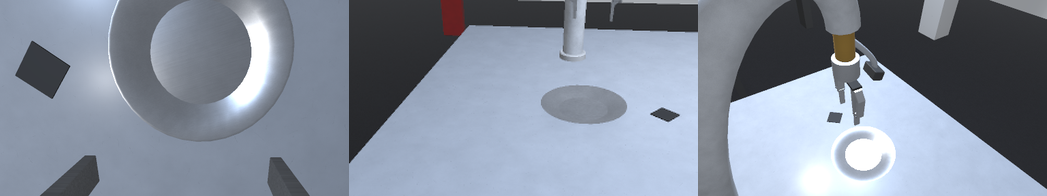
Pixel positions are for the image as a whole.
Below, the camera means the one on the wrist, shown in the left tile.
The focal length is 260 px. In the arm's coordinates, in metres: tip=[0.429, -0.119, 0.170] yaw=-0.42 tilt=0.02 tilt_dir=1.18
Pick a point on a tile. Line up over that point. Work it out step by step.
Tile: at (42, 70)
Spot straight below the gripper: (196, 90)
Error right in the image ≈ -0.200 m
Error up in the image ≈ 0.024 m
Image right, in the arm's axes = (cos(yaw), sin(yaw)) = (cos(-0.42), sin(-0.42)) = (0.913, -0.408)
Image up, in the arm's axes = (-sin(yaw), cos(yaw)) = (0.408, 0.913)
Move = error right · image right + error up · image up = -0.200 · (0.913, -0.408) + 0.024 · (0.408, 0.913) = (-0.173, 0.104) m
New position = tip + move = (0.429, -0.119) + (-0.173, 0.104) = (0.256, -0.015) m
Distance to move = √((-0.173)² + 0.104²) = 0.202 m
Already lined up (within 0.02 m)? 0.202 ≥ 0.02, so no
